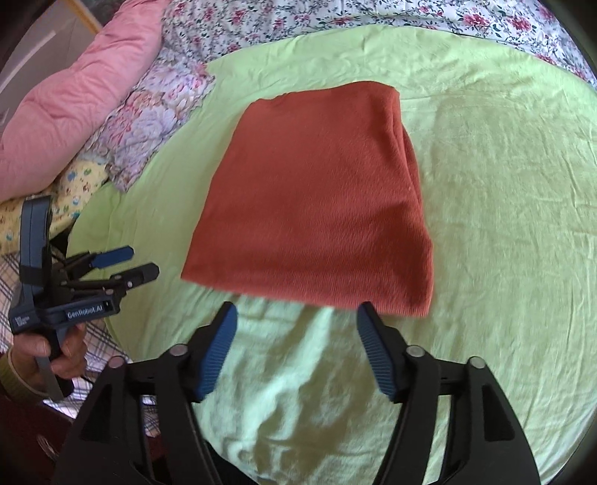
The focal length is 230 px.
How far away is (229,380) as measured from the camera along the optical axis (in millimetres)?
184

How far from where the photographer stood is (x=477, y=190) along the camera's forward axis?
0.540 feet

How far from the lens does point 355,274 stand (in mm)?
157

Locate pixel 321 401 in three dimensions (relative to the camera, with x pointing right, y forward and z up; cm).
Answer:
(2.0, 15.0, -12.0)

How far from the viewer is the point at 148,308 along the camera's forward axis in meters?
0.266

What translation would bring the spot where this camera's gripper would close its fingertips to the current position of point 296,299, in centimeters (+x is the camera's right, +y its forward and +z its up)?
(-0.1, 4.3, -0.3)

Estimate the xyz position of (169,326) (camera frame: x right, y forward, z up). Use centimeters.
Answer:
(-15.4, 23.8, -9.6)

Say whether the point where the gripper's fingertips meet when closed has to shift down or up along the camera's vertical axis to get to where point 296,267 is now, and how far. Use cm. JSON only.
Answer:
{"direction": "up", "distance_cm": 2.1}

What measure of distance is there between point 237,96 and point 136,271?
0.457m

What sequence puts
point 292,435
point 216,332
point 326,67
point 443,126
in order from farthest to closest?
point 326,67, point 443,126, point 292,435, point 216,332

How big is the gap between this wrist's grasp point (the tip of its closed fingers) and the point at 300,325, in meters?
0.068

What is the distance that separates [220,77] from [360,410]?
71.5 cm

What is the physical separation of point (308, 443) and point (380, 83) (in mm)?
383

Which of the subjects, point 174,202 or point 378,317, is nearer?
point 378,317

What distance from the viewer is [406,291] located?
13.4 centimetres

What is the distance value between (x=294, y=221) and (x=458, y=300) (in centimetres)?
14.8

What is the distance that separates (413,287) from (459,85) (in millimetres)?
350

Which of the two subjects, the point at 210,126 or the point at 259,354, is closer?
the point at 259,354

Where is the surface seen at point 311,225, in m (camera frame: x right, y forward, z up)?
(0.012, 0.189, 0.018)

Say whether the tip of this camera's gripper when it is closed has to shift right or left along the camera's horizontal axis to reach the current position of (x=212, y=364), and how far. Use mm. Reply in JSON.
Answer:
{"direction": "left", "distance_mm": 34}

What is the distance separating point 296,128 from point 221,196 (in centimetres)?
11.7

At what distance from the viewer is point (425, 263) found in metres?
0.130

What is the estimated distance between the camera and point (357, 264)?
6.35 inches

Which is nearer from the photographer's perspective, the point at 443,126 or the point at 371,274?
the point at 371,274

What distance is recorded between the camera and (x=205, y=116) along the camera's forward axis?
1.560 ft

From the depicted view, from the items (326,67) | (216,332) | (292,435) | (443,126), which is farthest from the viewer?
(326,67)

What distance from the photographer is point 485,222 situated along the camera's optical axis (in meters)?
0.148
